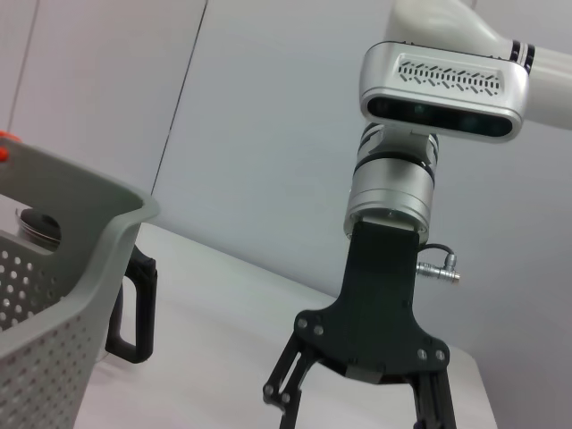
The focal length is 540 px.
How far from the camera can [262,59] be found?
883 millimetres

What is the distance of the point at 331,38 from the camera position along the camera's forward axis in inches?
33.60

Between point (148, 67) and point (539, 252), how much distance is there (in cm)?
67.6

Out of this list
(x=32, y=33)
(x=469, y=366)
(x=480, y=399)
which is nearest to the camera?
(x=32, y=33)

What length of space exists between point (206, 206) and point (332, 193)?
0.718ft

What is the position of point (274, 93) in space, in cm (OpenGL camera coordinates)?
(-0.9, 20.3, -88.5)

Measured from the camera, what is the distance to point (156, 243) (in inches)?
33.98

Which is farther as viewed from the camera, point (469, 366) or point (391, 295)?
point (469, 366)

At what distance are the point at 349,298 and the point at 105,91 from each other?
0.71 meters

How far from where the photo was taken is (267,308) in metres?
0.75

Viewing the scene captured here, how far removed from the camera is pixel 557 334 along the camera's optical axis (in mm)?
835

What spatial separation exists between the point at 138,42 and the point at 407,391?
662 millimetres

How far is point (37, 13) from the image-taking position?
1.801 ft

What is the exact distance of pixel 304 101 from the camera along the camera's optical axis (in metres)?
0.88

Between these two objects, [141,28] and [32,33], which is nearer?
[32,33]

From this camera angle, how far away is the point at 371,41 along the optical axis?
84.1 cm

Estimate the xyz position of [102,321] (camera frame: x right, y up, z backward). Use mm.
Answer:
(-100, -58, -308)

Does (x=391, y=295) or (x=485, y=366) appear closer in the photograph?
(x=391, y=295)

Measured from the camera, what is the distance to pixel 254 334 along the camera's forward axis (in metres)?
0.66

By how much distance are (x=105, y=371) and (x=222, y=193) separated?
48.1 cm

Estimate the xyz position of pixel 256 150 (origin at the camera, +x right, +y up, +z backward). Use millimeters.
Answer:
(-41, 113, -906)

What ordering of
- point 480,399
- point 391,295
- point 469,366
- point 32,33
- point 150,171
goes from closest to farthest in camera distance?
point 391,295
point 32,33
point 480,399
point 469,366
point 150,171

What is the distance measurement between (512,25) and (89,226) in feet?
2.29
